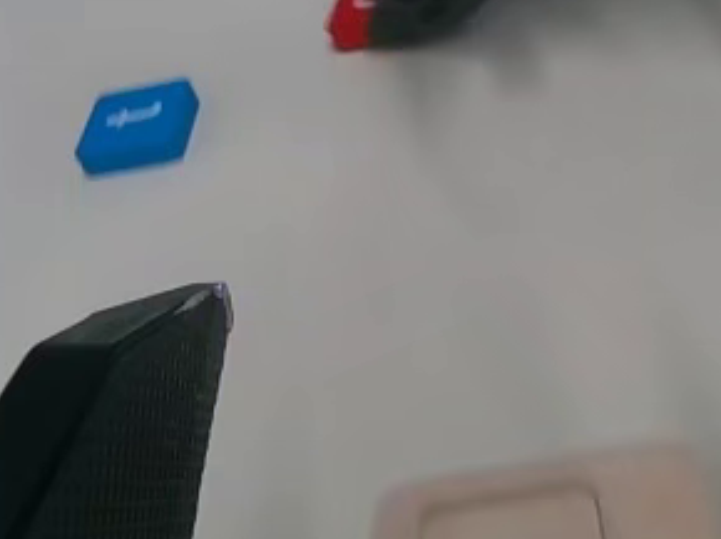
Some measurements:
Q1. What depth does the camera see the point at (438,127) at? Answer in mm. Number only.
A1. 272

Q2. What depth does the camera see the point at (570,45) at? Answer in mm. Number only.
A2. 281

Q3. What depth does the camera see the point at (478,214) at? Answer in mm. Number only.
A3. 243

